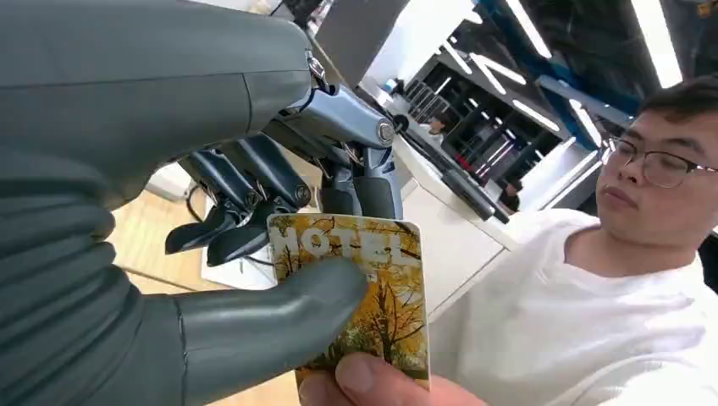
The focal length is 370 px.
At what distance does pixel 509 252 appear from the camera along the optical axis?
0.498 meters

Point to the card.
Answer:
[393,302]
